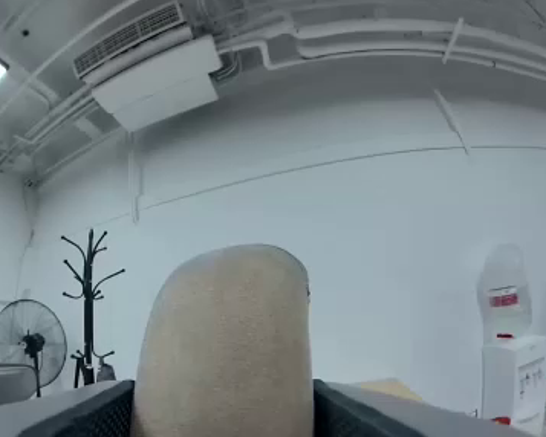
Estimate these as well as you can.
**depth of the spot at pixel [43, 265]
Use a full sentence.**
The spot at pixel [43, 265] sits 1948mm from the camera.

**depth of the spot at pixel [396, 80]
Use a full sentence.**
The spot at pixel [396, 80] sits 2125mm from the camera.

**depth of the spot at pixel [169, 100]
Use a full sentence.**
The spot at pixel [169, 100] sits 1906mm from the camera.

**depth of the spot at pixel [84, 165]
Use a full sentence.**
The spot at pixel [84, 165] sits 2418mm from the camera.

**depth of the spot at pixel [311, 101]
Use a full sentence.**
The spot at pixel [311, 101] sits 2142mm from the camera.

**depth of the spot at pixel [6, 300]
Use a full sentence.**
The spot at pixel [6, 300] sits 1574mm from the camera.

